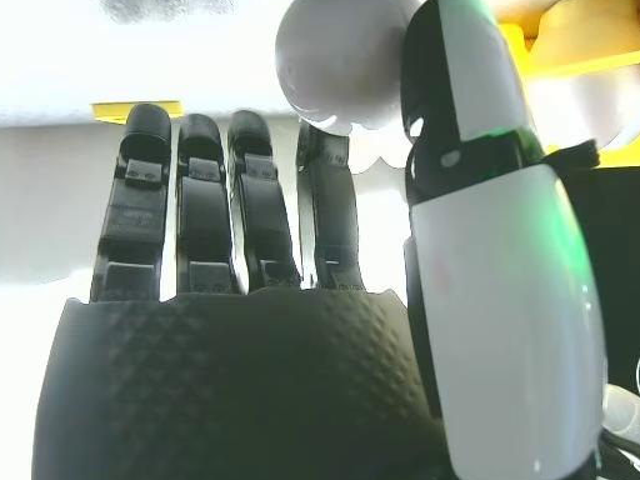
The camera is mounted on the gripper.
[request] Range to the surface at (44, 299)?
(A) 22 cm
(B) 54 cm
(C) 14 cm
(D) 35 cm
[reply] (D) 35 cm
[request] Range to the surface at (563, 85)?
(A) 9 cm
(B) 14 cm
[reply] (B) 14 cm
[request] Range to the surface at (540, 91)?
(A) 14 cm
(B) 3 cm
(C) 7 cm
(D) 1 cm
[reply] (A) 14 cm
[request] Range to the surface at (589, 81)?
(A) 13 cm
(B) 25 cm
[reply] (A) 13 cm
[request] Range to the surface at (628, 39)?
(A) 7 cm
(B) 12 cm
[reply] (B) 12 cm
